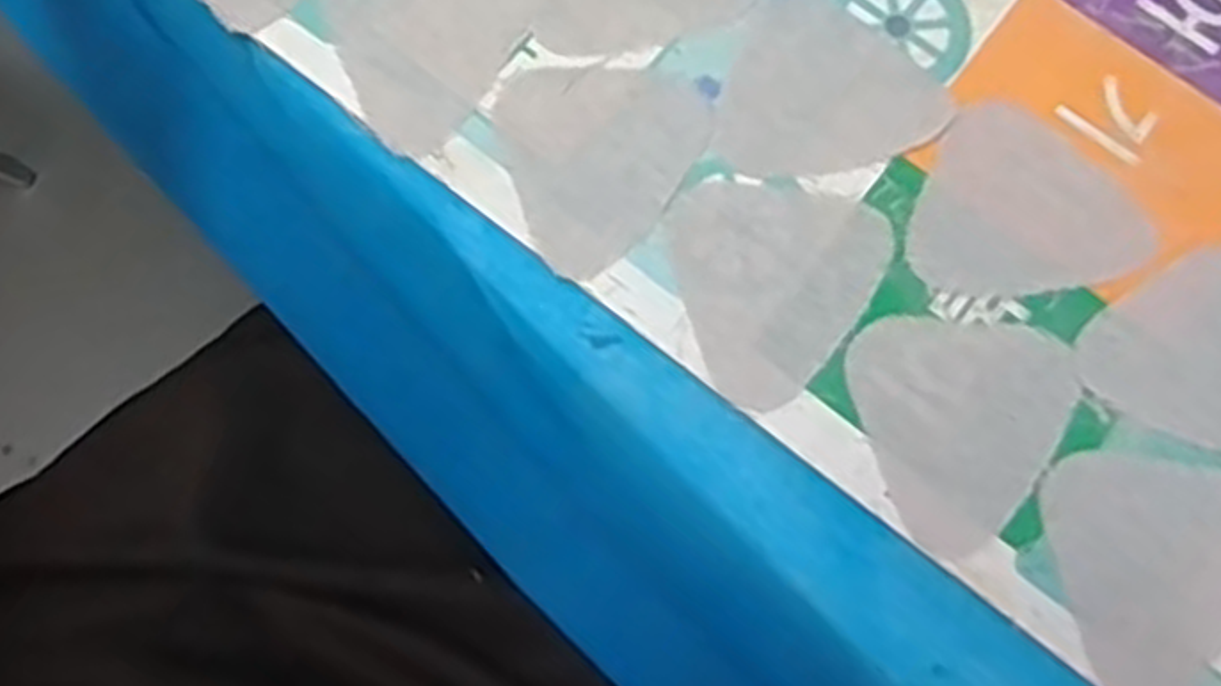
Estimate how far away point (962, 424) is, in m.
0.310
